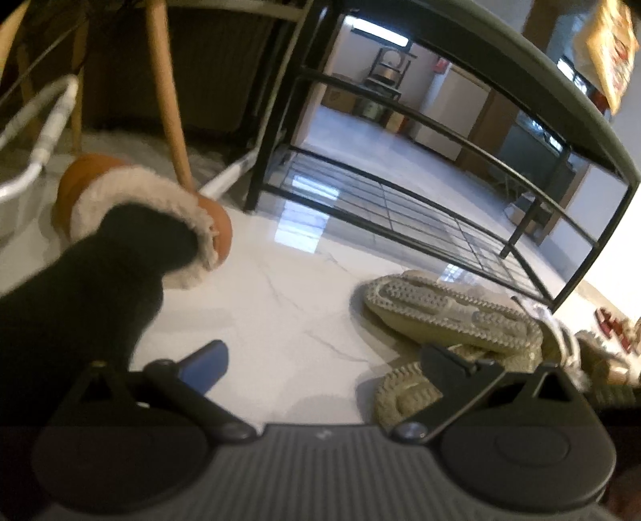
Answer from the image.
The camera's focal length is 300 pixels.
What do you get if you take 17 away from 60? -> Forty-three
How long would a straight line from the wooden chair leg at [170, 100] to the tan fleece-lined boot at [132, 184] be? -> 16.9 cm
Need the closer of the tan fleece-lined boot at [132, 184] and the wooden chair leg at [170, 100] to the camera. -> the tan fleece-lined boot
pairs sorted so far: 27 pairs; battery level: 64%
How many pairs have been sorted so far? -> So far, 27 pairs have been sorted.
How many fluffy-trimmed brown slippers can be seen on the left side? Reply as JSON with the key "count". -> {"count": 1}
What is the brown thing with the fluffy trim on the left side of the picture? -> A fleece-lined slipper or shoe
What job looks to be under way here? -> Tidying up footwear
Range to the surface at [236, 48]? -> 44.8 cm
